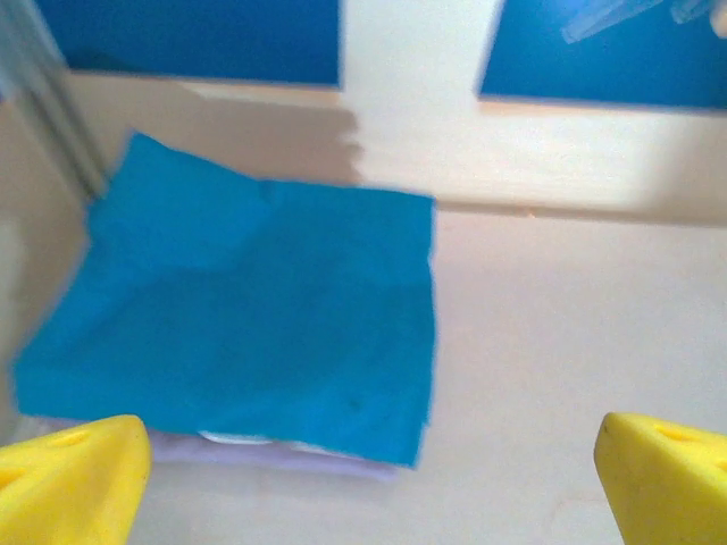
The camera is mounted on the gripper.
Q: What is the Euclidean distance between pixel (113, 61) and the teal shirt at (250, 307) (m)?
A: 0.283 m
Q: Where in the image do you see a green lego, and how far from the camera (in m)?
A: I don't see a green lego.
